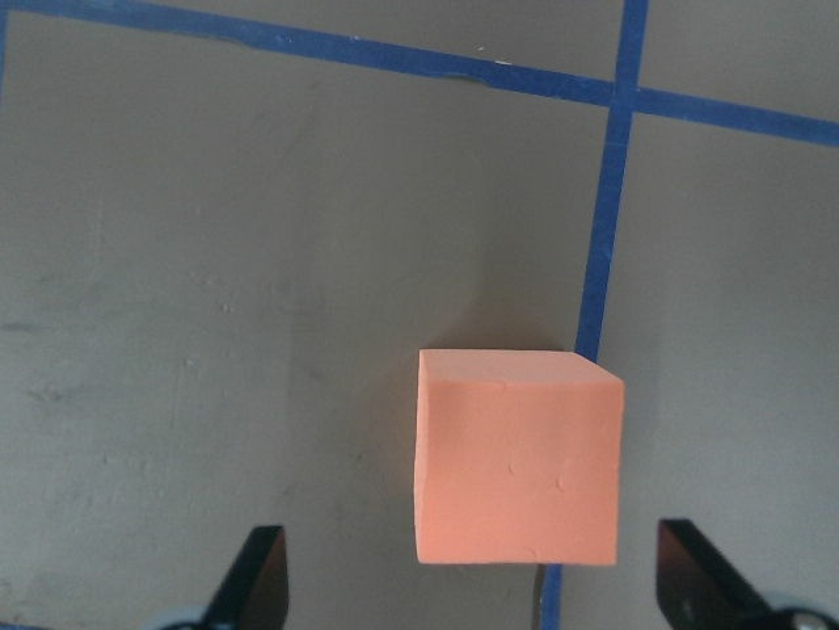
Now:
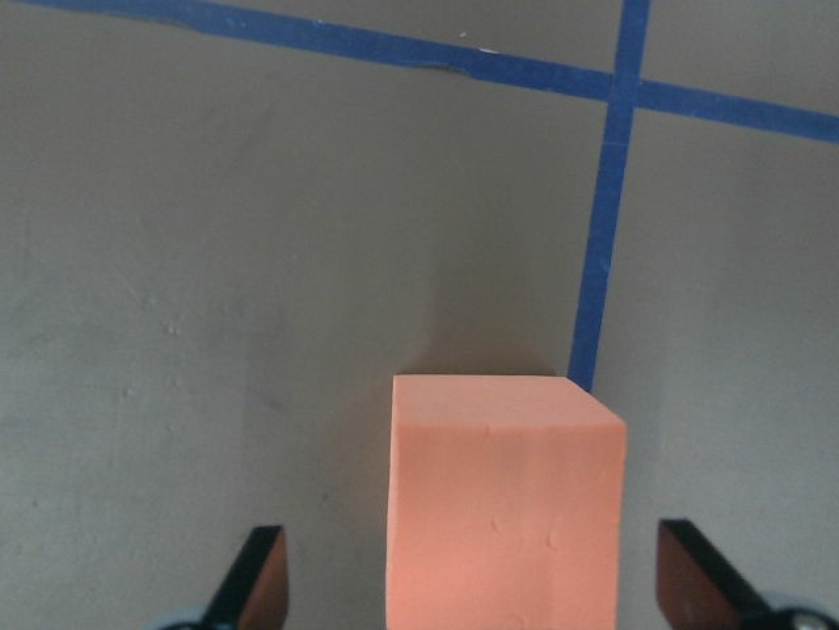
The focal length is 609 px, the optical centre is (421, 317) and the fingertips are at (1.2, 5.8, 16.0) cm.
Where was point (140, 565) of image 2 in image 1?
[196, 516]
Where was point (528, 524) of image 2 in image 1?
[540, 468]
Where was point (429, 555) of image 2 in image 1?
[454, 494]
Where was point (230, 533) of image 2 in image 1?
[274, 489]
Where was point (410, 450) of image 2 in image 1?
[438, 403]
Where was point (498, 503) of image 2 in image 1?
[514, 449]
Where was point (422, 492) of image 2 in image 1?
[448, 439]
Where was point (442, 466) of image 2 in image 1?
[465, 417]
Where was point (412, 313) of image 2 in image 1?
[436, 294]
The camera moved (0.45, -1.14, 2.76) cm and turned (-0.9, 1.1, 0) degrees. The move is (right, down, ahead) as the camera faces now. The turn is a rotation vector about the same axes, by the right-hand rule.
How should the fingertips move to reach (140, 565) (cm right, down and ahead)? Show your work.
In image 1: (196, 516)
Lens distortion: small
With the camera's turn undone = (196, 516) rotated by (0.9, -1.1, 0) degrees = (184, 507)
Parallax in y = 507 - 565 = -58 px
Pixels from centre = 507 - 317 = 190 px
Depth = (focal length * move down - pixels from centre * move ahead) / parallax = (609 * (-1.14) - 190 * 2.76) / (-58) = (-694.26 - 524.4) / (-58) = -1218.66 / (-58) = 21.0 cm
Right of the camera = (x - centre x) * depth / focal length = (140 - 421) * 21.0 / 609 = -9.7 cm
Down from the camera = (y - centre y) * depth / focal length = (565 - 317) * 21.0 / 609 = 8.6 cm
From the fingertips = (right, down, depth) - fingertips = (-9.7, 8.6, 21.0) - (1.2, 5.8, 16.0) = (-10.9, 2.8, 5.0) cm
Would closing now pinch that exact spot? no
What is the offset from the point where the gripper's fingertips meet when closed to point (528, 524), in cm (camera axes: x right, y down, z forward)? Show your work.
In image 1: (540, 468)
Lens distortion: small
With the camera's turn undone = (540, 468) rotated by (0.9, -1.1, 0) degrees = (527, 457)
Parallax in y = 457 - 524 = -67 px
Pixels from centre = 457 - 317 = 140 px
Depth = (focal length * move down - pixels from centre * move ahead) / parallax = (609 * (-1.14) - 140 * 2.76) / (-67) = (-694.26 - 386.4) / (-67) = -1080.66 / (-67) = 16.1 cm
Right of the camera = (x - centre x) * depth / focal length = (528 - 421) * 16.1 / 609 = 2.8 cm
Down from the camera = (y - centre y) * depth / focal length = (524 - 317) * 16.1 / 609 = 5.5 cm
From the fingertips = (right, down, depth) - fingertips = (2.8, 5.5, 16.1) - (1.2, 5.8, 16.0) = (1.6, -0.3, 0.1) cm
Would closing now pinch that exact spot? yes
